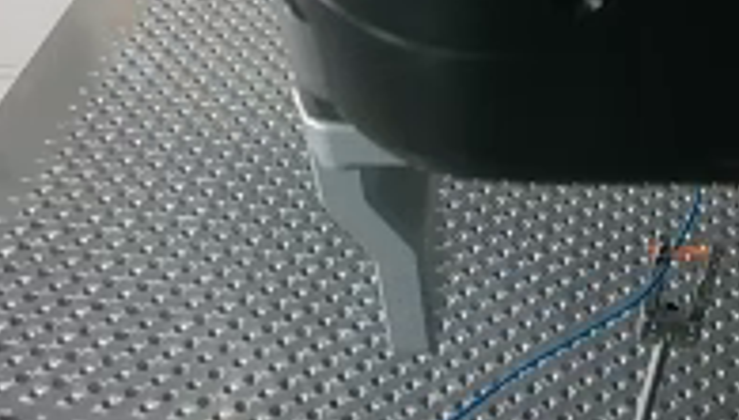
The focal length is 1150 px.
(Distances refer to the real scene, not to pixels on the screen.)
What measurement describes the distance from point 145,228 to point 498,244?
224mm

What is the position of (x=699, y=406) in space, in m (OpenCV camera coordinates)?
(0.191, 0.115, 0.649)

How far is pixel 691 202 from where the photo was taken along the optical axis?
30.81 inches

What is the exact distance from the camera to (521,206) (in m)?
0.78

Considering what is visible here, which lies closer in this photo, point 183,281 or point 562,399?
point 562,399

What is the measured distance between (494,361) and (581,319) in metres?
0.07

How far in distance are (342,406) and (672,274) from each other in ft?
0.68

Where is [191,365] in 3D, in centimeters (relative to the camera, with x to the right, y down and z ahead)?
(-10.0, 8.9, 67.9)

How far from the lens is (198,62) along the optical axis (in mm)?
900

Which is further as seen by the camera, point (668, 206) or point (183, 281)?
point (668, 206)

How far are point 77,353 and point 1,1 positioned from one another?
4.439 feet

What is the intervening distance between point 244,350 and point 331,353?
5.0 cm

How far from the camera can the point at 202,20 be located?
37.19 inches

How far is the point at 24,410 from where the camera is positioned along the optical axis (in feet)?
2.15

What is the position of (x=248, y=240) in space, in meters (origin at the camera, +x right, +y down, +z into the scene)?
(-0.076, 0.020, 0.756)

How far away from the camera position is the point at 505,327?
69.8cm

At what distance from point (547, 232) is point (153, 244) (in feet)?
0.82

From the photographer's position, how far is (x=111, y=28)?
0.93 metres

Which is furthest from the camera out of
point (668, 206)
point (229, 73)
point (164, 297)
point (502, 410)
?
point (229, 73)

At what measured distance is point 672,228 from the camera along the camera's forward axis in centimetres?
76.4

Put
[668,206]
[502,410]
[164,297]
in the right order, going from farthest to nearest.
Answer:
[668,206], [164,297], [502,410]

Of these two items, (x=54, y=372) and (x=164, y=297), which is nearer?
(x=54, y=372)

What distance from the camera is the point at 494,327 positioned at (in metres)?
0.70
